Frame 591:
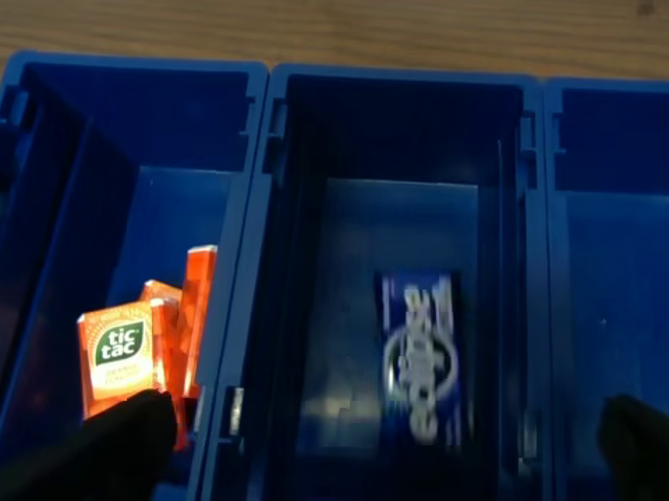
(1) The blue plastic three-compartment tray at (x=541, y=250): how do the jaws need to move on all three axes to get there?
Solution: 0.047 metres right, 0.005 metres up, 0.059 metres forward
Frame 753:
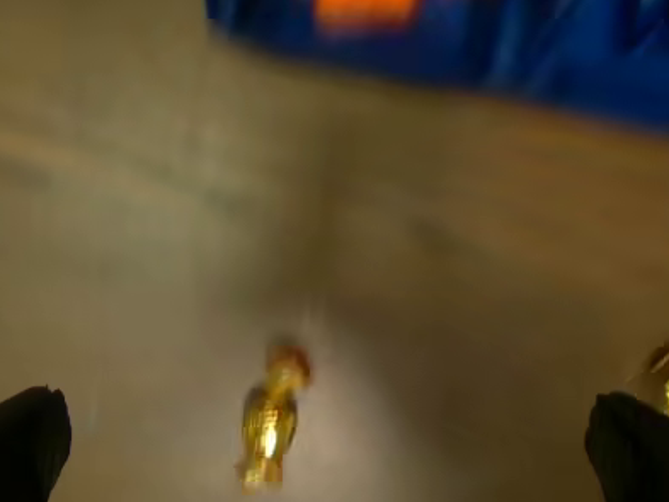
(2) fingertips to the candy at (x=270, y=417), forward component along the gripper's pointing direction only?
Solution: 0.081 metres
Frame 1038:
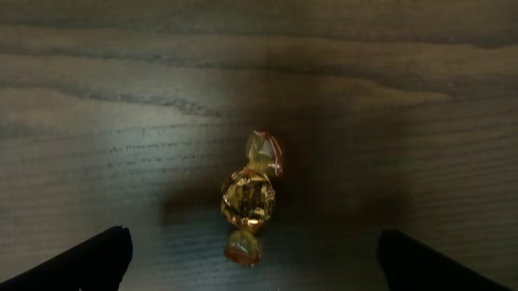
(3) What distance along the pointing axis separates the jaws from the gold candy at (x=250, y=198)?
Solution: 0.009 metres
